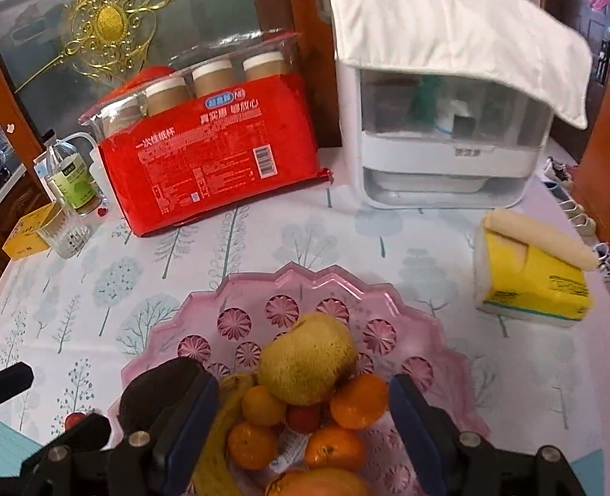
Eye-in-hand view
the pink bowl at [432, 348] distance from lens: 199 mm
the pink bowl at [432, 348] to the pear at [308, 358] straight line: 93 mm
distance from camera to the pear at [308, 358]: 183 mm
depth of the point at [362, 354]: 234 mm
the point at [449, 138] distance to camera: 287 mm
